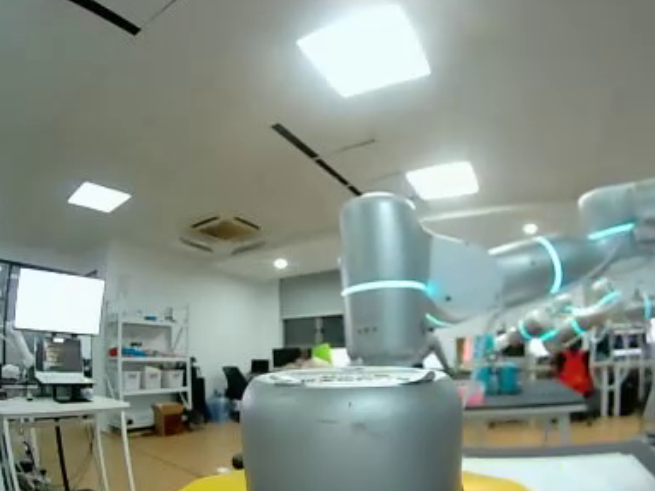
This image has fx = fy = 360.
the depth at point x=467, y=274?
[A] 0.22 m [B] 0.44 m
Answer:
[B] 0.44 m
Tell me the distance from the viewpoint to point x=272, y=77.
[A] 1.50 m [B] 2.12 m
Answer:
[B] 2.12 m
Say which is more distant from the camera: point x=260, y=199 or point x=375, y=144.
[A] point x=375, y=144 [B] point x=260, y=199
Answer:
[B] point x=260, y=199
How far back from the lens is point x=418, y=360?
[A] 0.38 m [B] 0.19 m
Answer:
[A] 0.38 m
What's the distance from my viewpoint to point x=613, y=130?
[A] 1.09 m [B] 2.18 m
Answer:
[B] 2.18 m
does the camera sit more than 2.7 m from point x=192, y=230
[A] Yes [B] No
Answer:
[A] Yes
